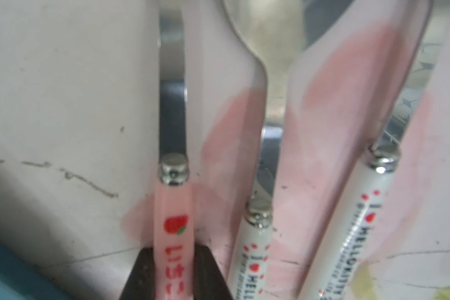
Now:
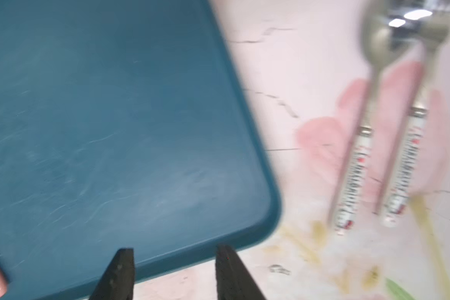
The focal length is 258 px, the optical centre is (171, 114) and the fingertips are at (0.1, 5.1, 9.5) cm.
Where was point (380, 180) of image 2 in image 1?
[301, 263]
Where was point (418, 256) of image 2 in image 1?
out of view
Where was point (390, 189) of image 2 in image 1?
[318, 290]
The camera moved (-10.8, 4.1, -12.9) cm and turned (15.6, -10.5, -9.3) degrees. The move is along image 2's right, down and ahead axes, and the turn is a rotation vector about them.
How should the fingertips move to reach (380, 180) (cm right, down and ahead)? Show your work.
In image 1: (301, 263)
Lens distortion: small
With the camera's turn undone = (301, 263) rotated by (-15.6, 10.5, 9.3) degrees = (370, 445)
Shift in y = 445 - 180 = 265 px
Pixels from centre = 445 - 114 = 331 px
Depth = (focal length × move down - pixels from centre × move ahead) / shift = (258 × 4.1 - 331 × (-12.9)) / 265 = (1057.8 - (-4269.9)) / 265 = 5327.7 / 265 = 20.1 cm
Right of the camera ≈ 16.3 cm
Down from the camera ≈ 4.8 cm
From the fingertips = (right, down, depth) - fingertips = (16.3, 4.8, 20.1) - (0.1, 5.1, 9.5) = (16.2, -0.3, 10.6) cm
Between the fingers? no
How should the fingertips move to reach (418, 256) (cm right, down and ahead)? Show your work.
In image 1: out of view, so can't triangulate
Estimated depth ≈ 21.1 cm
Right of the camera ≈ 20.3 cm
Down from the camera ≈ 10.9 cm
From the fingertips = (right, down, depth) - fingertips = (20.3, 10.9, 21.1) - (0.1, 5.1, 9.5) = (20.2, 5.8, 11.6) cm
Between the fingers? no
